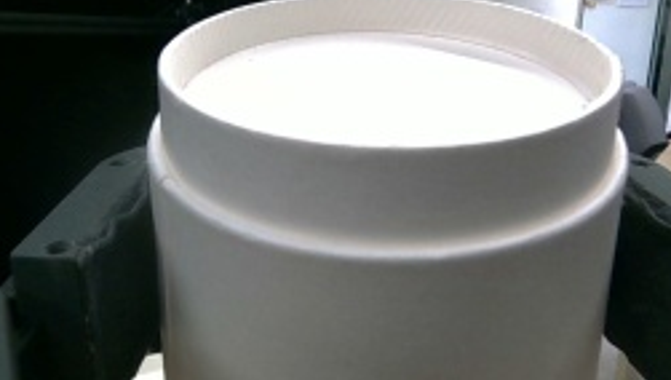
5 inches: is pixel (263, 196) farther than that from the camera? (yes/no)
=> No
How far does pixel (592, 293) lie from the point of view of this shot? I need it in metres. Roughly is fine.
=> 0.07 metres
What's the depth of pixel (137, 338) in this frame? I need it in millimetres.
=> 81 millimetres
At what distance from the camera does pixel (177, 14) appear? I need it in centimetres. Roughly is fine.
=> 136 centimetres
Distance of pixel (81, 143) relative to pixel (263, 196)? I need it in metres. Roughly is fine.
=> 1.32 metres
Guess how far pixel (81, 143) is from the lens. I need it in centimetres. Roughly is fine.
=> 126 centimetres
